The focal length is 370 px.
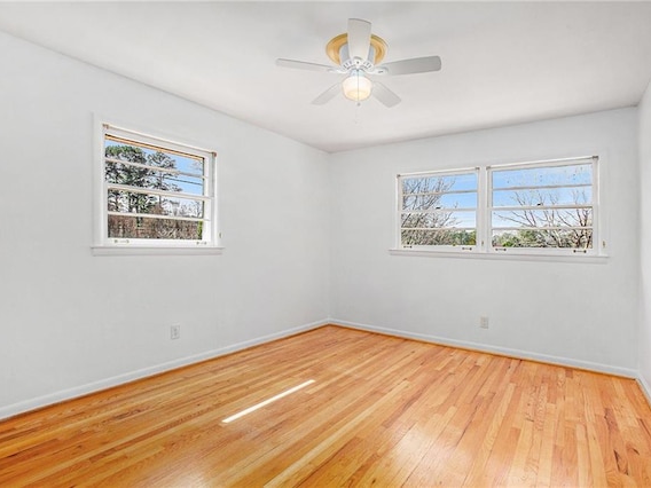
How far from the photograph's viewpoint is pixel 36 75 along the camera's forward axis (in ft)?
8.41

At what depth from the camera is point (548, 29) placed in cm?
214

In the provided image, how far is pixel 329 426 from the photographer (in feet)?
7.66

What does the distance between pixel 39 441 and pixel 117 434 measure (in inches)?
16.0

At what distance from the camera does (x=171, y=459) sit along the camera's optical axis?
198cm

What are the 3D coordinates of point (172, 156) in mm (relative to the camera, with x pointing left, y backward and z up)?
(1424, -3471, 818)

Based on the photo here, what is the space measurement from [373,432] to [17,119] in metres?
3.06

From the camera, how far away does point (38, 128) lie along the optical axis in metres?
2.58

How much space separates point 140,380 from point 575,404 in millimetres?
3403

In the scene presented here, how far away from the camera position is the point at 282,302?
453 centimetres

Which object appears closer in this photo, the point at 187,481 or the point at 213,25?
the point at 187,481

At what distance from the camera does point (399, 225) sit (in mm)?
4729

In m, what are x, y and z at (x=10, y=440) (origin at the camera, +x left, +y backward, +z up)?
(1.81, -2.18, -1.13)

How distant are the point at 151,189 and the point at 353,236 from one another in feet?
8.71

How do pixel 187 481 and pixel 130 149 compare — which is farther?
pixel 130 149

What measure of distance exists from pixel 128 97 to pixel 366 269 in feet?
10.7

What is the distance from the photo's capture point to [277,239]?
4482 mm

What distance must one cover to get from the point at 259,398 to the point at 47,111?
8.31 feet

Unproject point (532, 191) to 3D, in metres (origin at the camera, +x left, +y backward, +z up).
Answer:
(-2.18, -3.80, 0.55)

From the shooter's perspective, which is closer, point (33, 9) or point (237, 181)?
point (33, 9)

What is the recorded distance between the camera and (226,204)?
385cm

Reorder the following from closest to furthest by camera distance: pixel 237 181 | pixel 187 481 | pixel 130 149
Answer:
pixel 187 481, pixel 130 149, pixel 237 181

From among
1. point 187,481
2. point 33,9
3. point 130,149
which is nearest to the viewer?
point 187,481
